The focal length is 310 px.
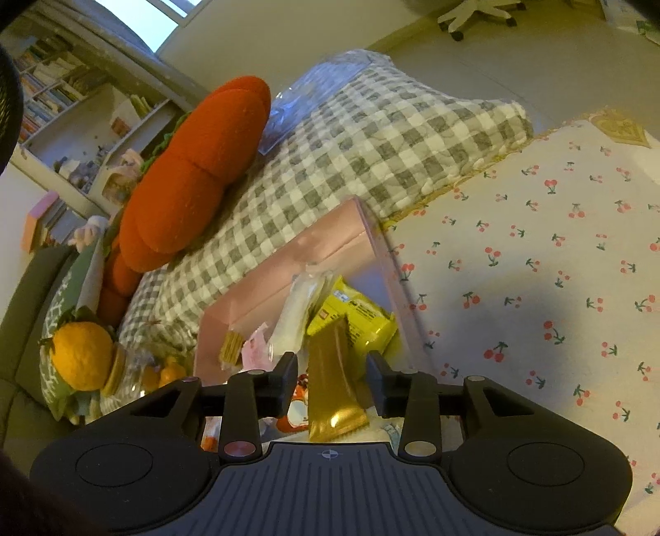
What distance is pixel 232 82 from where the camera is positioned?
15.29 inches

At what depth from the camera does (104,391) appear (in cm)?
32.5

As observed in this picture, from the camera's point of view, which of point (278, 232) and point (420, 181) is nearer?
point (420, 181)

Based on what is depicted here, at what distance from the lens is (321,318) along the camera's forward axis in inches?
10.58

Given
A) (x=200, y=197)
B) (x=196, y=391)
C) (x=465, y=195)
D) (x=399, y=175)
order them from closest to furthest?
(x=196, y=391) → (x=465, y=195) → (x=399, y=175) → (x=200, y=197)

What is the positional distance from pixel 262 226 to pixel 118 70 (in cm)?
211.4

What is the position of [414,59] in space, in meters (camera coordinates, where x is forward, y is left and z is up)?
(1.310, -0.454, 1.229)

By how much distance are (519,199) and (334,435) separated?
0.774 feet

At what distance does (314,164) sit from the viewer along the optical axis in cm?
32.8

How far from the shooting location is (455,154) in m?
0.269

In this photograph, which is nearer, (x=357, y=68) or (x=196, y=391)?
(x=196, y=391)

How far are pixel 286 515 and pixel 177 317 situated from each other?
445 millimetres

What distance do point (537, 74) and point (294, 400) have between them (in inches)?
49.75

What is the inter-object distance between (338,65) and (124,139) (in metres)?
1.181

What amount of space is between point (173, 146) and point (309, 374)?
0.360m

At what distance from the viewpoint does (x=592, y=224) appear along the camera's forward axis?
16.8 centimetres

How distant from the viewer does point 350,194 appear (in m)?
0.307

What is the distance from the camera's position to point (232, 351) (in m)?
0.333

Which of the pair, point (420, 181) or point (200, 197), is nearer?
point (420, 181)

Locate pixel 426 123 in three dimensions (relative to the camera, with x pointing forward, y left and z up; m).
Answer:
(0.270, -0.096, 0.162)

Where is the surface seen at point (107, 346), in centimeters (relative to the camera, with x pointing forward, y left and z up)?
(32.8, 30.0, -8.4)

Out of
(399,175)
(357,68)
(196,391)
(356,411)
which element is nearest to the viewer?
(196,391)

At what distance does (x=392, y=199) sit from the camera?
11.96 inches
